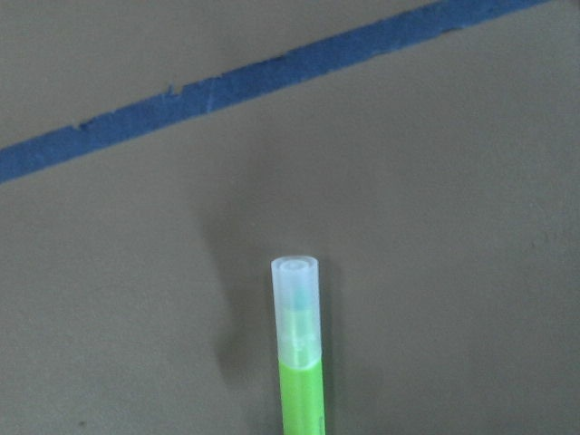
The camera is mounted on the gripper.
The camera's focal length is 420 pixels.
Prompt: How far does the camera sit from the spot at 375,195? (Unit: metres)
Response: 0.15 metres

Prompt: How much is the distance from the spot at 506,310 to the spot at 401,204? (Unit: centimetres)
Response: 6 centimetres

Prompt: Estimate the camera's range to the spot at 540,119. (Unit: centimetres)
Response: 14 centimetres

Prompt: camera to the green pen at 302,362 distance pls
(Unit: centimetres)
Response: 15 centimetres

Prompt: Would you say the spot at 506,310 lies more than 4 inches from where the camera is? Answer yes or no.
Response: yes

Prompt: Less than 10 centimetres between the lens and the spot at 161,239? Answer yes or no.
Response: no

